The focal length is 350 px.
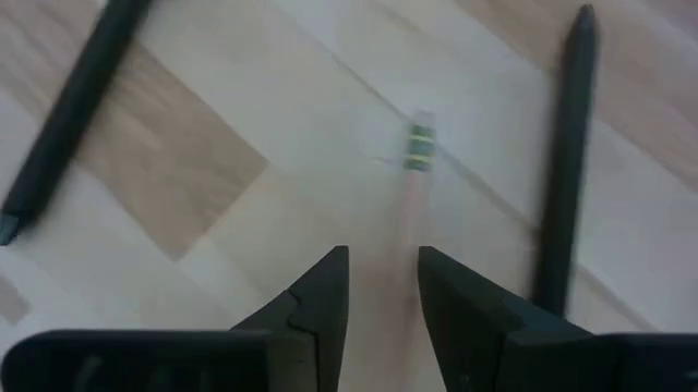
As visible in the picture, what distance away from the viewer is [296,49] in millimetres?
127

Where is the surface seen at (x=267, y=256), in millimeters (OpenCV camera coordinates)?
(-28, 19, 118)

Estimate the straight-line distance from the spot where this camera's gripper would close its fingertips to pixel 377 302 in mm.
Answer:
16

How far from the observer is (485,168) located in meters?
0.118

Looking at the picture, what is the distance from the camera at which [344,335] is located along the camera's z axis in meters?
0.091

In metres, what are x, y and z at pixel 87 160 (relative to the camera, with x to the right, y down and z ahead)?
(-0.093, -0.014, 0.125)

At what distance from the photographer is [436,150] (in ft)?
0.394

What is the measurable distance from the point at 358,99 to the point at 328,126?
0.046 feet

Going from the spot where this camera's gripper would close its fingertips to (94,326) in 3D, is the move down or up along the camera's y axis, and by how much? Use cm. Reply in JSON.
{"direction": "down", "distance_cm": 2.4}

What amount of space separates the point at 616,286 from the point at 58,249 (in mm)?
186

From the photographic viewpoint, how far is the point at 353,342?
4.45 inches

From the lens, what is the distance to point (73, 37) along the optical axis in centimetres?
13.1

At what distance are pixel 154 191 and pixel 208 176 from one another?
0.065 ft

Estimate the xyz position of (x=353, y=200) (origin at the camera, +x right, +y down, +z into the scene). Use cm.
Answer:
(0.1, 0.1, 11.9)

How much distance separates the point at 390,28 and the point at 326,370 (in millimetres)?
112

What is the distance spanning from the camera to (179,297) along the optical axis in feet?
0.384

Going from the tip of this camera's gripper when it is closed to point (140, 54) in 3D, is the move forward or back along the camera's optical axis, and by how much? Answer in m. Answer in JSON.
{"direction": "forward", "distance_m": 0.020}

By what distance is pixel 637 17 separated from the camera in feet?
0.405

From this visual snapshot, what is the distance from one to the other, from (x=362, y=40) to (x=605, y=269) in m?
0.111

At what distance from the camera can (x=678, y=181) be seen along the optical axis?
0.115 m

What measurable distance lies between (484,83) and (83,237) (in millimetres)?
148

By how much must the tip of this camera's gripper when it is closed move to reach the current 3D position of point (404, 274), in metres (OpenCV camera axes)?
(0.007, 0.006, 0.006)
